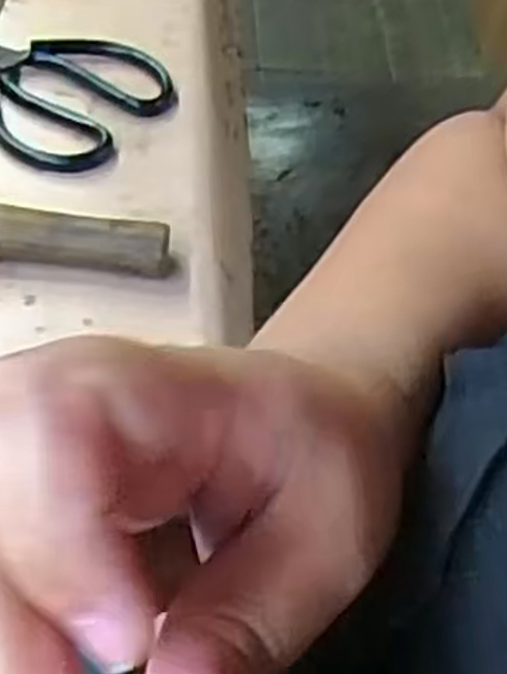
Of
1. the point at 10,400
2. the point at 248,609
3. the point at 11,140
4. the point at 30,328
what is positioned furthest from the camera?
the point at 11,140

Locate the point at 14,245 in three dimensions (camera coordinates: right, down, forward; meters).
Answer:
(-0.134, -0.051, 0.536)

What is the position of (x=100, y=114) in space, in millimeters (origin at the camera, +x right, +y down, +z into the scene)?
(-101, -145, 635)

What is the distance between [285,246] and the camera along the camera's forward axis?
5.471 ft

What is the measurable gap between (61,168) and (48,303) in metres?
0.113

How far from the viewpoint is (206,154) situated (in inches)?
25.61

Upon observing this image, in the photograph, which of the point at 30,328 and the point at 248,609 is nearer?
the point at 248,609

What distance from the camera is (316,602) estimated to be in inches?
6.80

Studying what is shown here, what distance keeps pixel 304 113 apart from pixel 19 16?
1.290 m

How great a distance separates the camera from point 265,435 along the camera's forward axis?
0.588 ft

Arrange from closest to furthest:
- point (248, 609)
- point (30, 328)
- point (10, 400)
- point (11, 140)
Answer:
point (10, 400)
point (248, 609)
point (30, 328)
point (11, 140)

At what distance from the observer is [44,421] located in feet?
0.463

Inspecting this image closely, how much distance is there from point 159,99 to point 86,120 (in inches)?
2.02

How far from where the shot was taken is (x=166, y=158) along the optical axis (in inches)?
24.31

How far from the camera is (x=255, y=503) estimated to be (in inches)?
7.16

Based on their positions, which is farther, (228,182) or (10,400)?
(228,182)

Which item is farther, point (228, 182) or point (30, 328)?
point (228, 182)

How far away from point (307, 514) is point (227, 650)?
3.4 cm

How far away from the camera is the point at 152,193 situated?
1.946 feet

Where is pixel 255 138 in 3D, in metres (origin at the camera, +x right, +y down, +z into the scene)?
(0.001, -0.376, 1.868)

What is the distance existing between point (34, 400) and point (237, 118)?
60.0 cm

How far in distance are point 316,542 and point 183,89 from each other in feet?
1.755

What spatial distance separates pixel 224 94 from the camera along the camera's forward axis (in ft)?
2.340
